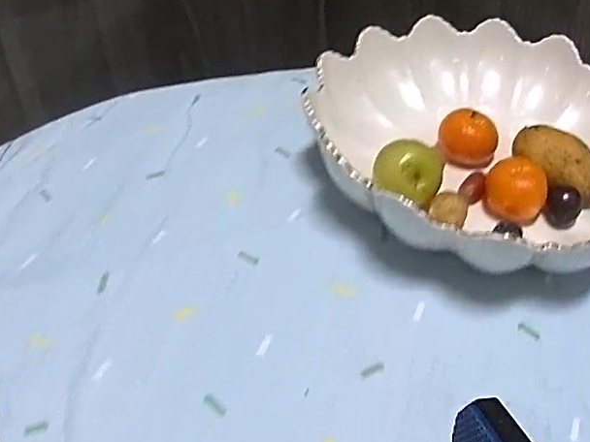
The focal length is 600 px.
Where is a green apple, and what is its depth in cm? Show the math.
Position in the image: (406, 168)
Edges: (377, 153), (440, 184)
Size in pixels = sqrt((440 - 377)**2 + (184 - 153)**2) = 70 px
Actual size ~ 4.7 cm
Depth = focal length * actual size / size in pixels = 600 * 4.7 / 70 = 40.3 cm
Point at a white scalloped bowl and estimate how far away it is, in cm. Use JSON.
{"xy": [395, 88], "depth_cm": 48.3}
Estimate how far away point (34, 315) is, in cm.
37.6
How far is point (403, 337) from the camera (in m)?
0.338
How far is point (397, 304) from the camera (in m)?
0.357
